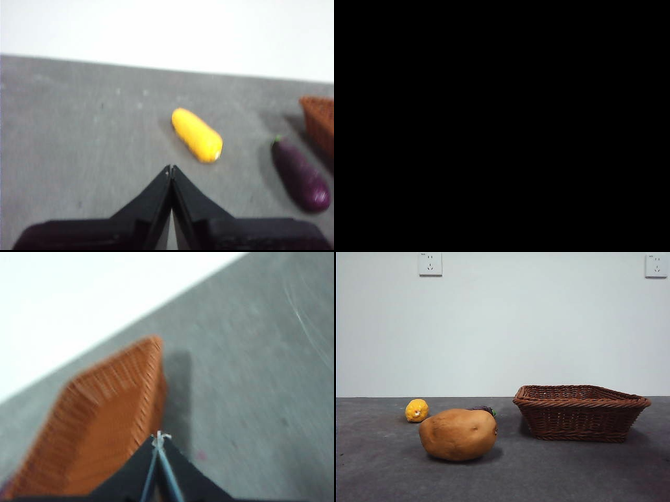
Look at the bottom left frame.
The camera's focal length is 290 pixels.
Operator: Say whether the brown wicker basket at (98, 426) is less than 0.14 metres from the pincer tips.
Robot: no
